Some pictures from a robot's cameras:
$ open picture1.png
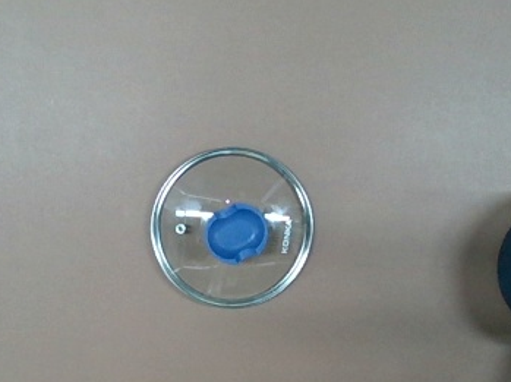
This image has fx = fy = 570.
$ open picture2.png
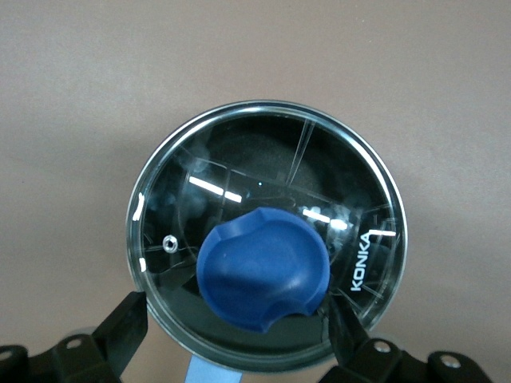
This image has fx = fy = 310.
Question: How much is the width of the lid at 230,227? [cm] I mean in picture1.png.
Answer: About 17.3 cm across.

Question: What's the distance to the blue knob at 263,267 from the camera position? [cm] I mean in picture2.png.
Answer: It's about 13.7 cm away.

